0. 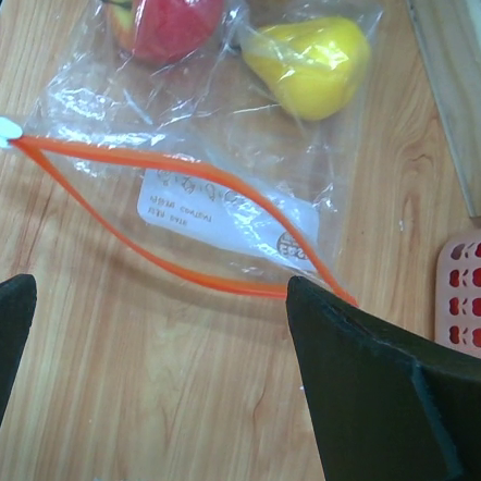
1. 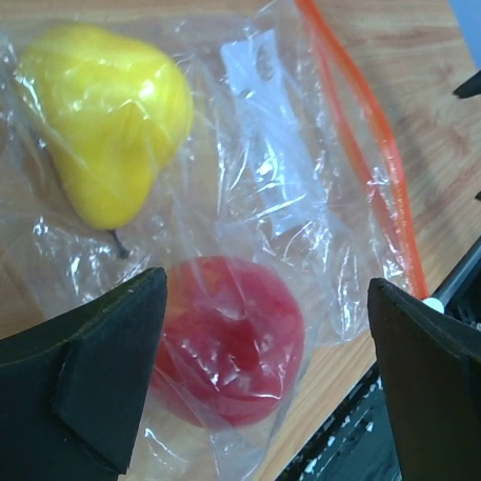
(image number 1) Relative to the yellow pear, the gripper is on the right.
